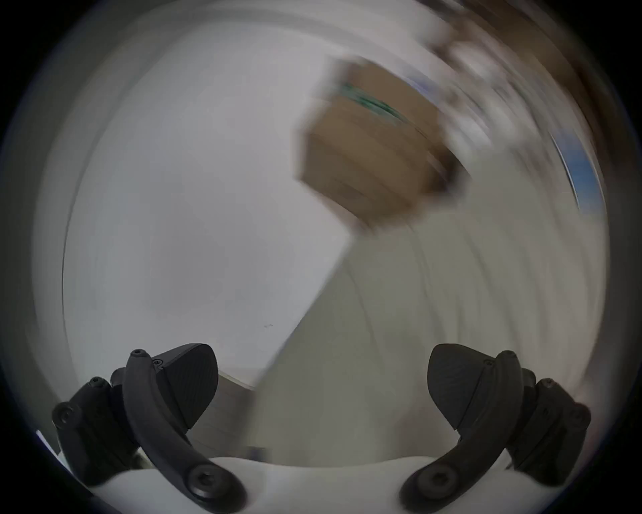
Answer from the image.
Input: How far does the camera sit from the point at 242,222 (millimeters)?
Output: 1125 millimeters
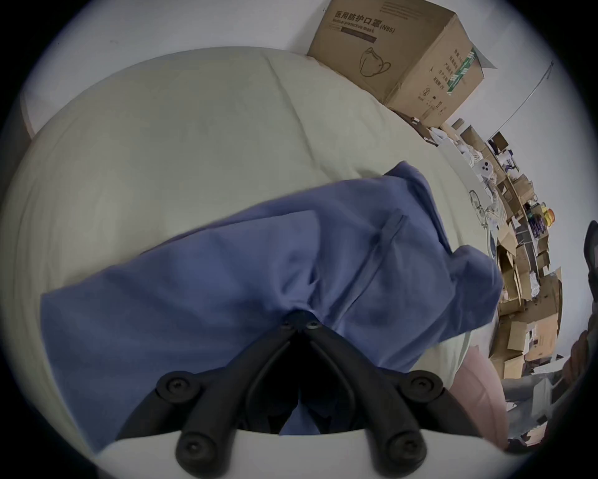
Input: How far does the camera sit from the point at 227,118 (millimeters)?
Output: 163 millimeters
